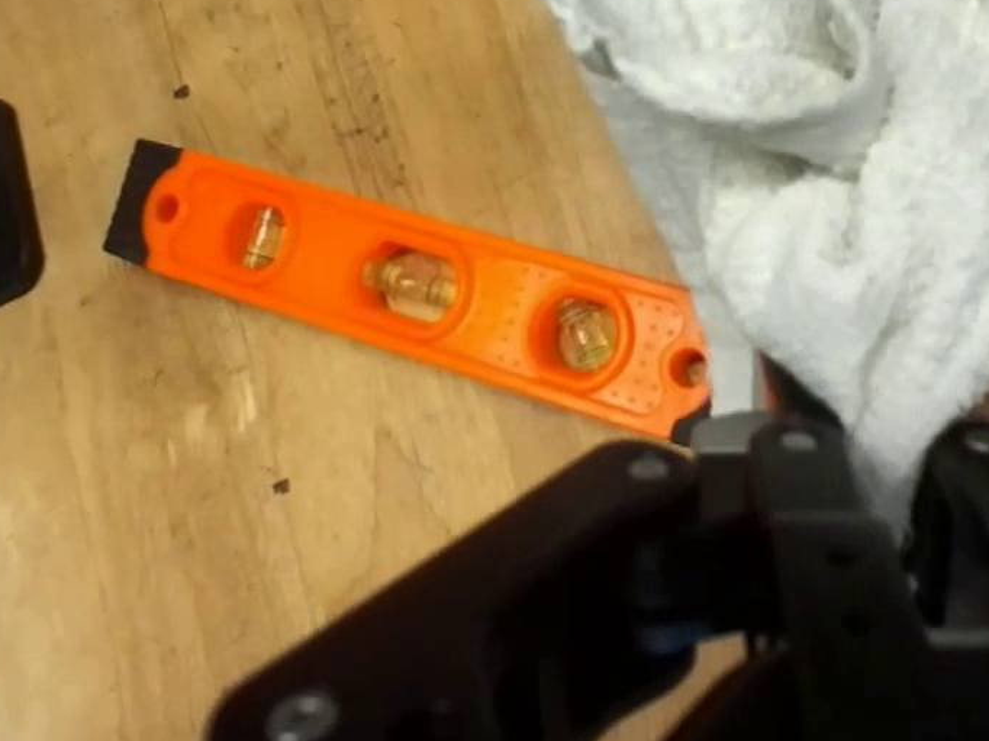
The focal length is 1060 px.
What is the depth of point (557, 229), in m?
0.312
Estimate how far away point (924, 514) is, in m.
0.135
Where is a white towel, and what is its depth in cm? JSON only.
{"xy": [905, 90], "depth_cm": 13.6}
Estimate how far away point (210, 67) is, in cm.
36.0
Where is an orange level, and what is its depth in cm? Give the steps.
Pixel: (577, 334)
Endpoints: (397, 351), (438, 221)
Apparent span = √((438 − 397)² + (351 − 221)²) = 136 px
Actual span ≈ 3.9 cm
Depth = focal length × actual span ÷ apparent span = 1060 × 3.9 ÷ 136 = 30.4 cm
